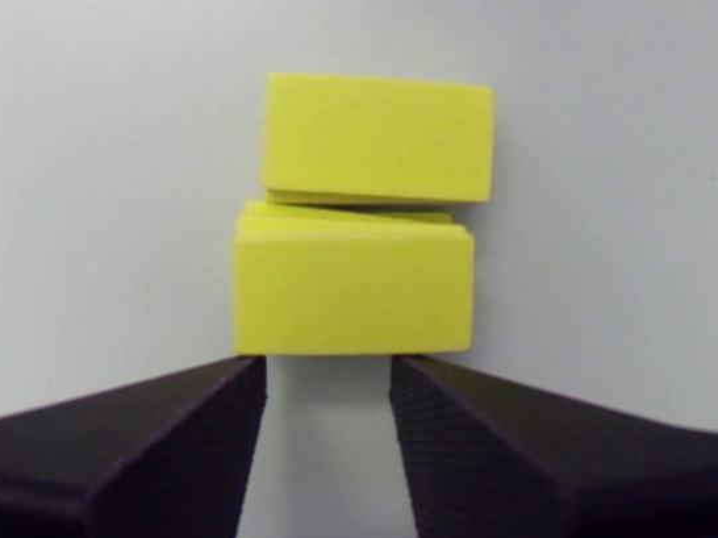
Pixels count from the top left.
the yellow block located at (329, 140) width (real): 22 mm
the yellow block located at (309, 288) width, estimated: 24 mm
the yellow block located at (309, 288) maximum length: 45 mm
